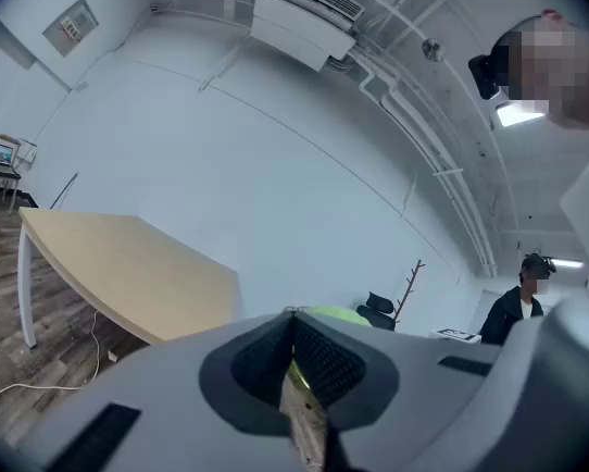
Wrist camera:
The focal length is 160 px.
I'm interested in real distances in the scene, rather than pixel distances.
The distance separating the point at (298, 200) and the point at (318, 137) is roughly 0.66 m.
The distance separating the point at (345, 123) and the point at (141, 203) is roughly 2.08 m.
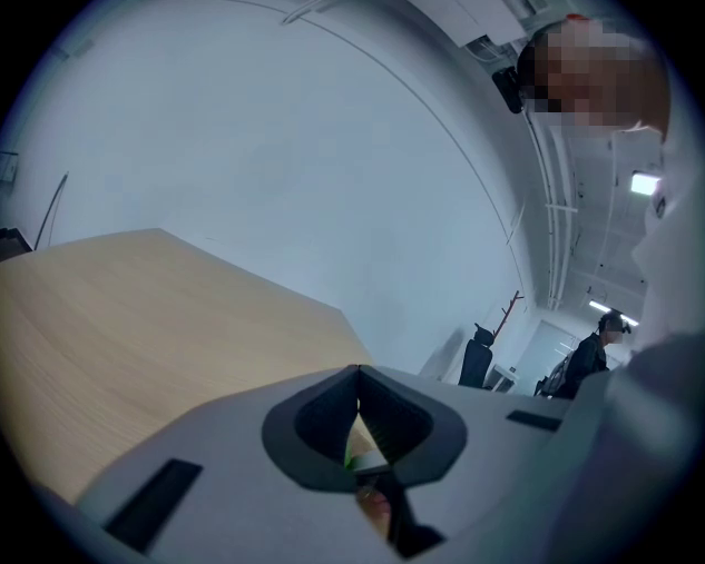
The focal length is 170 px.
The distance separating the point at (242, 381) and the point at (503, 228) is roughly 2.09 m.
The distance separating the point at (294, 260) and the point at (404, 340) is roughly 0.96 m.
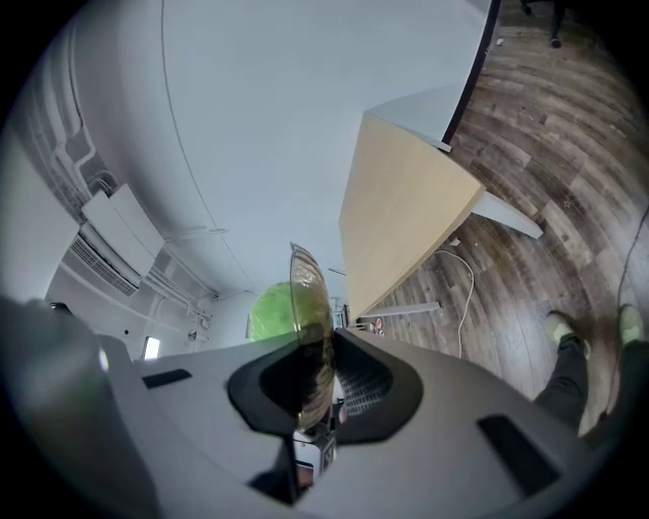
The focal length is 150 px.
The distance separating the point at (307, 209) and the point at (236, 264) is roughly 1.46 m.
The distance separating the point at (230, 343) and the point at (412, 219) is roughly 3.42 m.
